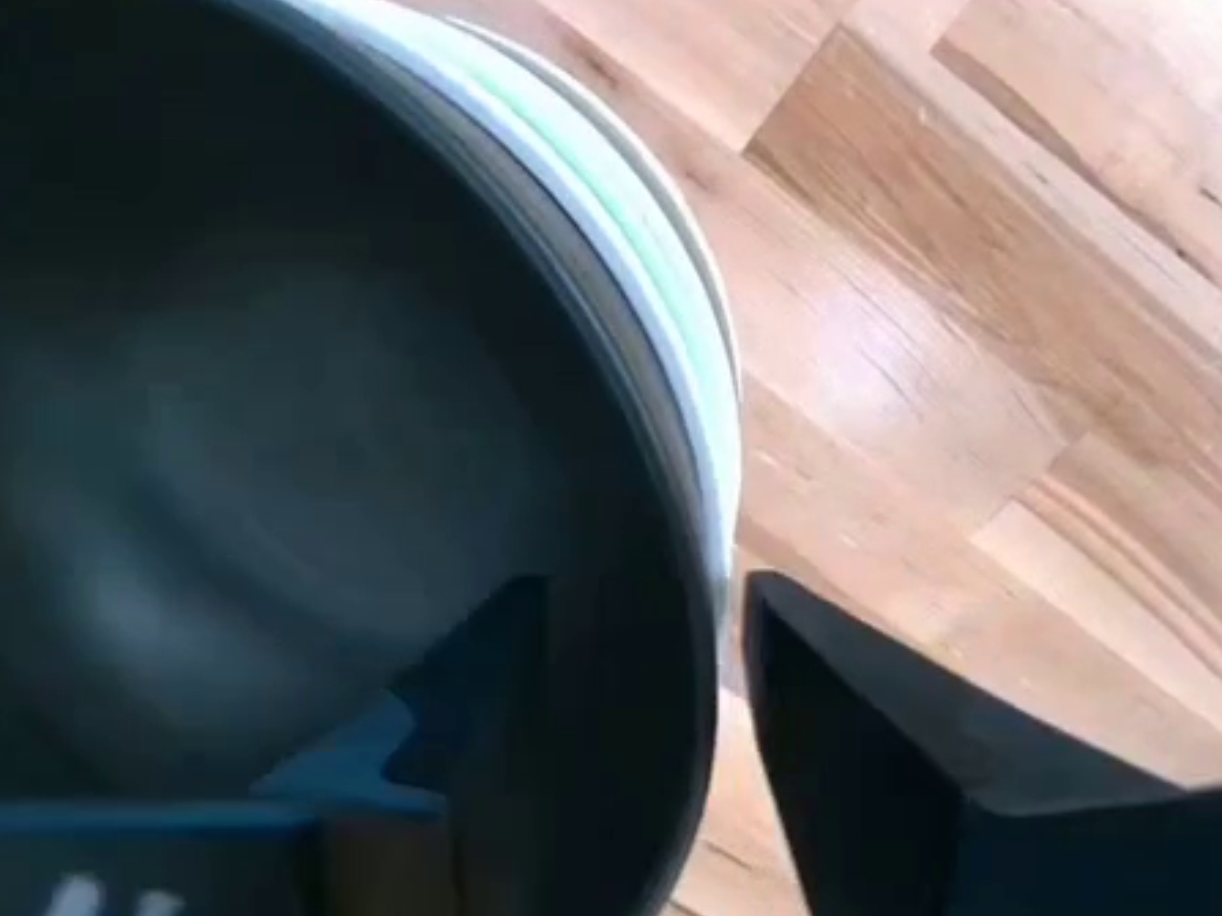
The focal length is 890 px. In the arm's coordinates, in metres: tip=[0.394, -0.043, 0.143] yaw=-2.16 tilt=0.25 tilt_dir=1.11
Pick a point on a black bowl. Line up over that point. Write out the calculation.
Black bowl: at (148, 433)
Going straight down, the gripper lands at: (747, 322)
Offset right in the picture ~ -0.090 m
Offset up in the picture ~ 0.006 m, ignoring height (the point only appears below the landing spot because of the viewpoint)
Picture right, in the arm's axes = (cos(yaw), sin(yaw)) = (cos(-2.16), sin(-2.16)) = (-0.556, -0.831)
Picture up, in the arm's axes = (-sin(yaw), cos(yaw)) = (0.831, -0.556)
Move = offset right * picture right + offset up * picture up = -0.090 * (-0.556, -0.831) + 0.006 * (0.831, -0.556) = (0.055, 0.071) m
Goal = tip + move = (0.394, -0.043) + (0.055, 0.071) = (0.449, 0.028) m
Length of the move = sqrt(0.055**2 + 0.071**2) = 0.090 m
Already lined up (within 0.02 m)? 0.090 >= 0.02, so no
